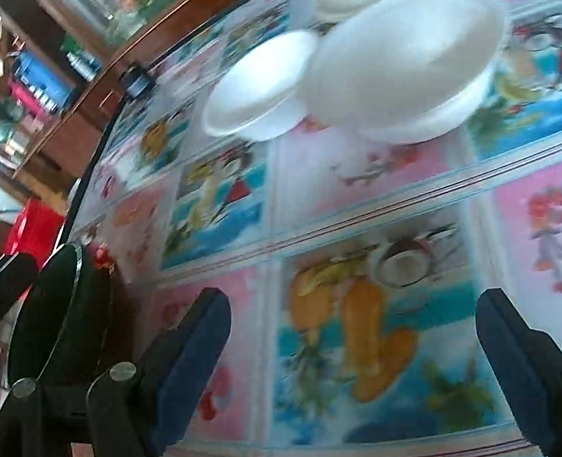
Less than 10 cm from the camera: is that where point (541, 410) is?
Yes
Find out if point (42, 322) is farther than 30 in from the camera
No
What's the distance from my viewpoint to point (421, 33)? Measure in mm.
258 mm
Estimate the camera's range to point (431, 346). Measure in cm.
17.7 cm
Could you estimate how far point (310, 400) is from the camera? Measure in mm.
202 mm
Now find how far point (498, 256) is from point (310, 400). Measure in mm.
129 mm
